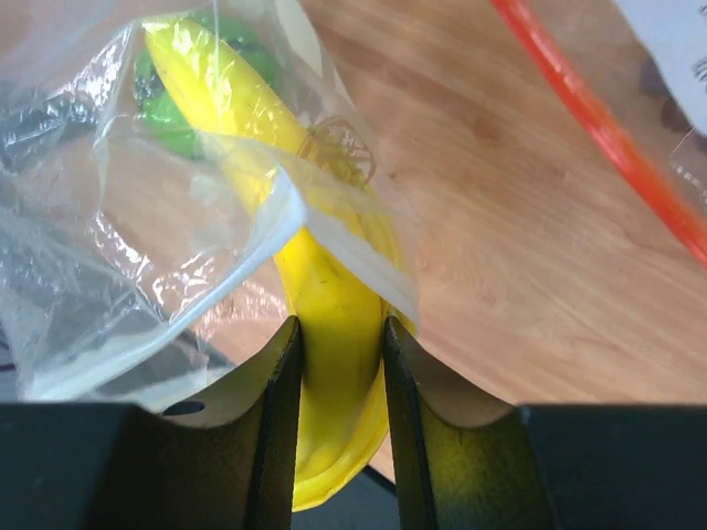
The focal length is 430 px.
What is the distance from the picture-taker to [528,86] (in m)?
0.252

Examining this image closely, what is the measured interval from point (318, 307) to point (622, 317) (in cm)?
22.1

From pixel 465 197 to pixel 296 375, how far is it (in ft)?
0.697

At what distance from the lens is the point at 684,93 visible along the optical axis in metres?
0.154

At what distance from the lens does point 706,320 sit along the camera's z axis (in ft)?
0.807

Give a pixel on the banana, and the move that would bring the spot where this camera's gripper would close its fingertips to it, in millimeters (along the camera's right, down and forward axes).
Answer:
(331, 331), offset (-4, 1, -17)

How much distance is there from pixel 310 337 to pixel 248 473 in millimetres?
77

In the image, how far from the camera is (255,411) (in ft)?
0.218

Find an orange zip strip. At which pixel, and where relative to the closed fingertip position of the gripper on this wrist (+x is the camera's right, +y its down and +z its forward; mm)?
(597,122), offset (113, -84, 41)

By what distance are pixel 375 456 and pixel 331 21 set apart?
1.064ft

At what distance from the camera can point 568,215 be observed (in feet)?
0.851

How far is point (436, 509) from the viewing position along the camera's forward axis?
0.215ft

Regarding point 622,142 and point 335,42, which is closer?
point 622,142

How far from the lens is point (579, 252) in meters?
0.261

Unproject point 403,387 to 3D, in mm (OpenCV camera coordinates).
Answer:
(11, 24, 83)

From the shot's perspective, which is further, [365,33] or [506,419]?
[365,33]

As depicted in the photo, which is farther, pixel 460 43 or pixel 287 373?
pixel 460 43

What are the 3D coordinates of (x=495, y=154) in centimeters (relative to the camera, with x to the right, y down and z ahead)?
(9.2, -6.8, 26.6)

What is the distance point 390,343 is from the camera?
0.115 metres
